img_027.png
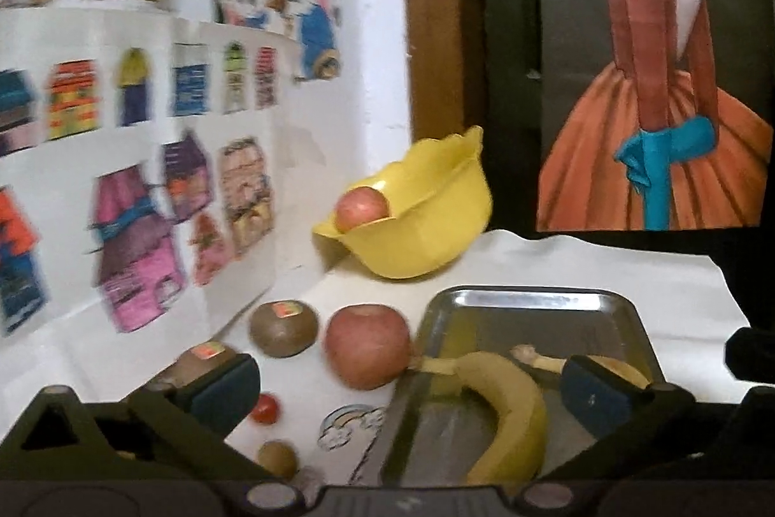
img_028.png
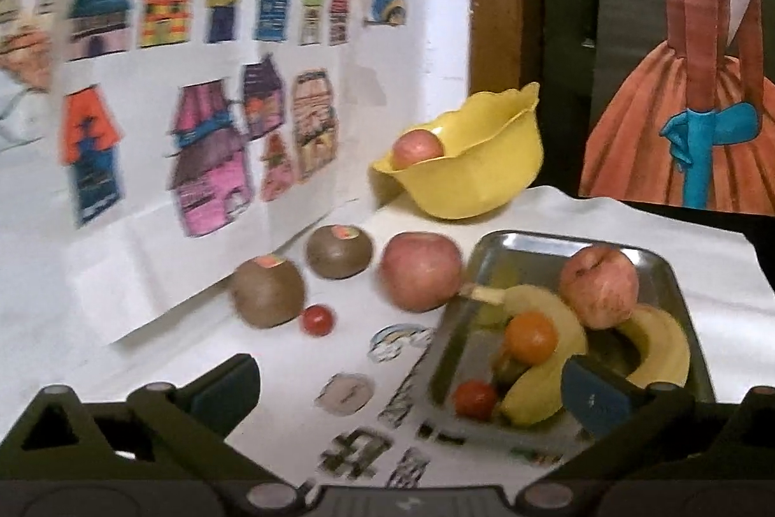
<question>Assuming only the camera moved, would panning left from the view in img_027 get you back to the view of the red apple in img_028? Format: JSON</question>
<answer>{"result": "yes"}</answer>
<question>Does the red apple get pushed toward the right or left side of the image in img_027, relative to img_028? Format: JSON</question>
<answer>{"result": "left"}</answer>
